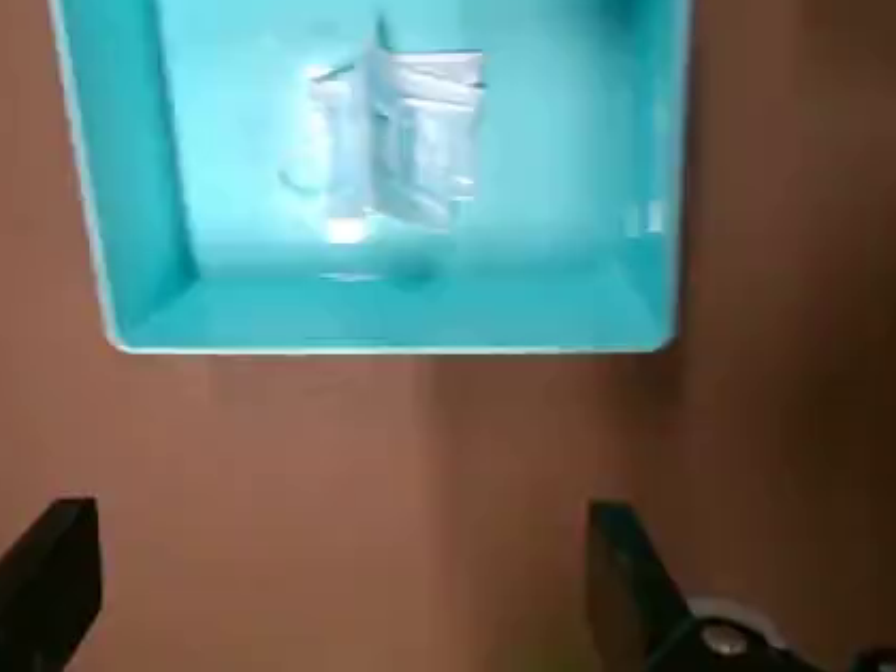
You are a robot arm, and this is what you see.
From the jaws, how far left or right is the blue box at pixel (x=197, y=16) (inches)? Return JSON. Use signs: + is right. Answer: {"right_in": -4.8}
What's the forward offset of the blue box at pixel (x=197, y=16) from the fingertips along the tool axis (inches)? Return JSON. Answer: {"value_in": 15.1}
